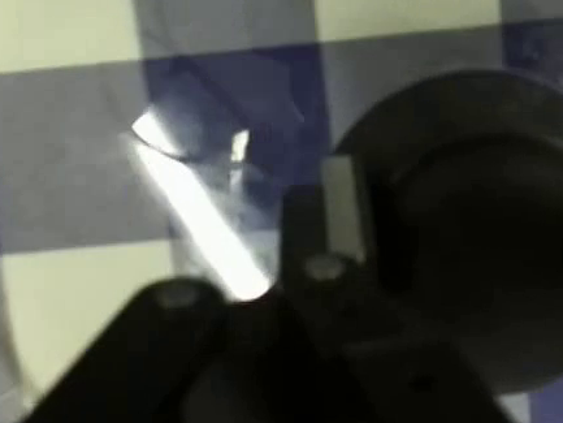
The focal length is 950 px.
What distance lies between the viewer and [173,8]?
20.9 cm

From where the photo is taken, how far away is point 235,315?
0.123 metres

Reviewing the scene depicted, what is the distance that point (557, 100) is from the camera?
0.163 meters

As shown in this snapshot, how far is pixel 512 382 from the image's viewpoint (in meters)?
0.162

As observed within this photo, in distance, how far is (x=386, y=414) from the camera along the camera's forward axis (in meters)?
0.094

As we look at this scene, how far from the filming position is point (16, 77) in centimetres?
21.6

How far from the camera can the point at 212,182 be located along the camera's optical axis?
0.728 feet

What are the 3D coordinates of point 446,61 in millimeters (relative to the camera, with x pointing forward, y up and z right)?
(209, 33, 37)

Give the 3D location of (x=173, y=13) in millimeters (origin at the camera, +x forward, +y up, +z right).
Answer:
(210, 44, -24)

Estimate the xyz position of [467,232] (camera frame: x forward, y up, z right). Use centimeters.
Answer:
(15.3, -0.3, 3.0)

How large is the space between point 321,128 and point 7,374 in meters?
0.098

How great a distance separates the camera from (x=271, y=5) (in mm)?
208

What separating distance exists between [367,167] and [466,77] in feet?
0.082

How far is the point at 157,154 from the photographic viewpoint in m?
0.221
